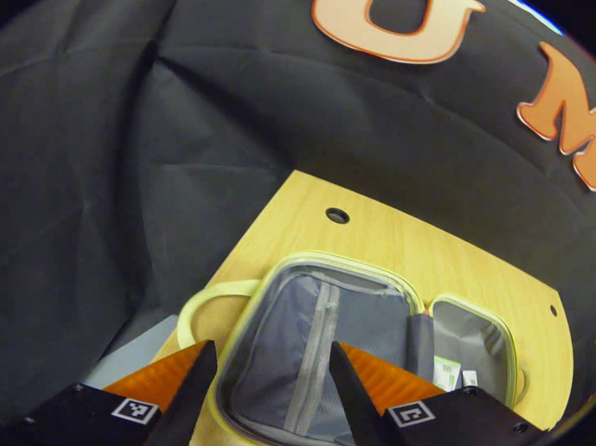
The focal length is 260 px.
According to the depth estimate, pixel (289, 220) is 20.0 in from the camera.
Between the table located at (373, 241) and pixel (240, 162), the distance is 15.6 in.
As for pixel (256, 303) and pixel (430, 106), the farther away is pixel (430, 106).
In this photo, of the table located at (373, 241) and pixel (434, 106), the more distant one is the table located at (373, 241).
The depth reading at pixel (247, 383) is 8.4 in.
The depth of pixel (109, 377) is 26.4 in.
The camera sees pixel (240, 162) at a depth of 25.2 in.
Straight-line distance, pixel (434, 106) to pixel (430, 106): 0.3 in.
